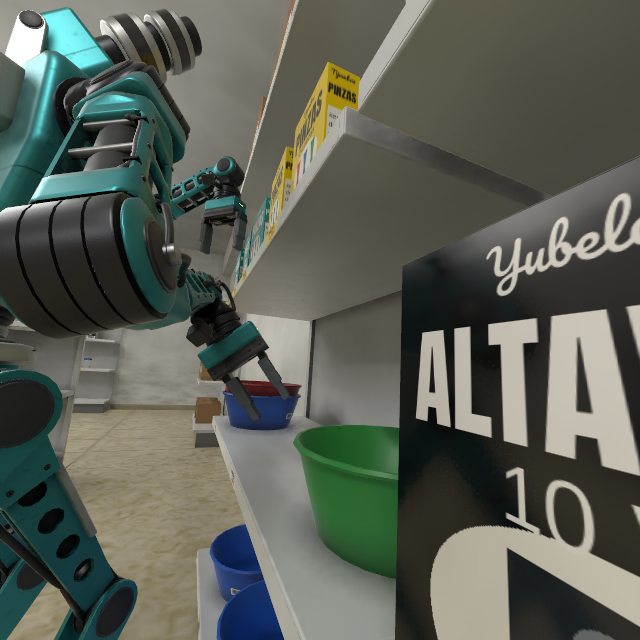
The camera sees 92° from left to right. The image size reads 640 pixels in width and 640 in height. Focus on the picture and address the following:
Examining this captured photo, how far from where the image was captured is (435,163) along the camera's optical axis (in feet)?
0.985

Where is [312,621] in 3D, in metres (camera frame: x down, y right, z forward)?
(0.230, -0.006, 0.233)

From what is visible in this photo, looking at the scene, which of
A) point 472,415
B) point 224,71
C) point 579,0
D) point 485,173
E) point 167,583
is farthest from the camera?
point 224,71

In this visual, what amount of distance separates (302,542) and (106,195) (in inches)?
14.68

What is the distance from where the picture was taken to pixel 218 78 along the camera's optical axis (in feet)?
6.887

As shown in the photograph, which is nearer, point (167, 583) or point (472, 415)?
point (472, 415)

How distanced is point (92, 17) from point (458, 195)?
8.579ft

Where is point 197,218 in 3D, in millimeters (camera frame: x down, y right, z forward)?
(-1388, -1675, 4169)

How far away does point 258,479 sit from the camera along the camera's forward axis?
51.6cm

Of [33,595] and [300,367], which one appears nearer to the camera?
[33,595]

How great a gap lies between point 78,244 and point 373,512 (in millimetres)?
311

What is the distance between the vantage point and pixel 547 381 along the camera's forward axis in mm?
108

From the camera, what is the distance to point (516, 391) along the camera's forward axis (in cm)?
11.8

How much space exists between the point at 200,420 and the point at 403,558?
339.5 centimetres

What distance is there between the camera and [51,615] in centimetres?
93.0

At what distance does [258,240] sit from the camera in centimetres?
74.7

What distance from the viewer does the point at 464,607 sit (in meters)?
0.127

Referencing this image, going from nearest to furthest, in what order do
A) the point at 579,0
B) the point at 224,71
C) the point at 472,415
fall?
the point at 472,415 → the point at 579,0 → the point at 224,71

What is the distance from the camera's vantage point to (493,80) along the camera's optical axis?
20.7 centimetres

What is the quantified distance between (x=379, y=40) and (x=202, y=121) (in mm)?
2431

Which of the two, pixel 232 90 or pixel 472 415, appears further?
pixel 232 90

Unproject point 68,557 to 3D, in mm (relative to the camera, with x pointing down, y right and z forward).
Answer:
(321, -340, 413)
